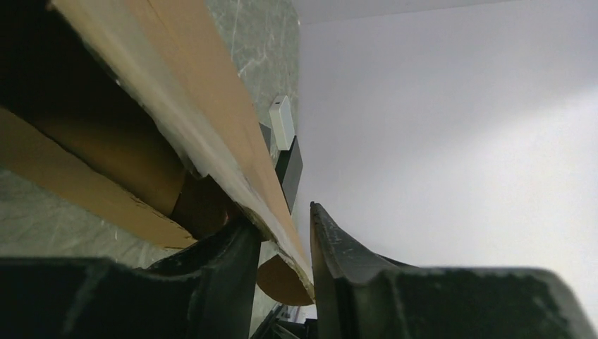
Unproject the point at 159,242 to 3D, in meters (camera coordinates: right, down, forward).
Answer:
(-0.133, 0.068, 0.291)

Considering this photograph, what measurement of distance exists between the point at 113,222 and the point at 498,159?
0.838m

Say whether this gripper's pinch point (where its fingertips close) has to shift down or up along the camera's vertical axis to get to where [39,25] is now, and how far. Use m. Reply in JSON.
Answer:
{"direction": "up", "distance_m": 0.105}

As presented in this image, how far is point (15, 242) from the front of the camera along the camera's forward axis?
7.18 inches

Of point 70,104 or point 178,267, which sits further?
point 70,104

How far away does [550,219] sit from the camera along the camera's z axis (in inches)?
29.02

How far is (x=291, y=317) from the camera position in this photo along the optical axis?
2.387 feet

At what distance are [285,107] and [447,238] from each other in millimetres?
544

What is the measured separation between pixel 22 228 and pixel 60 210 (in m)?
0.025

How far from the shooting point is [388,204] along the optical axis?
2.727ft

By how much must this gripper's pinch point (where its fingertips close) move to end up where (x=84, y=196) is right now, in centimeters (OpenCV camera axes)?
(-15.0, 0.1, 7.0)

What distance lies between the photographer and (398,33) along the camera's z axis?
0.816m

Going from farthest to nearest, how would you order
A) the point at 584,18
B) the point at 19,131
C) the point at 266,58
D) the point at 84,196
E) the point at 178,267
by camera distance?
1. the point at 584,18
2. the point at 266,58
3. the point at 84,196
4. the point at 19,131
5. the point at 178,267

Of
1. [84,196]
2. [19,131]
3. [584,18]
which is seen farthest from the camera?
[584,18]

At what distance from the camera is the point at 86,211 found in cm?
22.7

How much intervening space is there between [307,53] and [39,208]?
79.9 centimetres

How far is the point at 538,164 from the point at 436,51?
37.9 cm

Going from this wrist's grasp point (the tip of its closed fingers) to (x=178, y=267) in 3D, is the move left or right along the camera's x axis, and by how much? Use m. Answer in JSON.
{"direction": "left", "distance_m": 0.022}

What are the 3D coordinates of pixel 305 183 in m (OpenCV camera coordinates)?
(0.022, 0.036, 0.888)

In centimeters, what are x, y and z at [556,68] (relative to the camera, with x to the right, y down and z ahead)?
(62.4, -25.0, 72.8)

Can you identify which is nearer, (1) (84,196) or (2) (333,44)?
(1) (84,196)

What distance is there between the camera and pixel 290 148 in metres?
0.686

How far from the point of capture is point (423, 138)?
806mm

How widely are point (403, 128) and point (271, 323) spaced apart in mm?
577

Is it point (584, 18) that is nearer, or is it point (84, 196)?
point (84, 196)

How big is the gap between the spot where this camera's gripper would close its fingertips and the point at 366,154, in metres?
0.724

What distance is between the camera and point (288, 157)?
67.0 cm
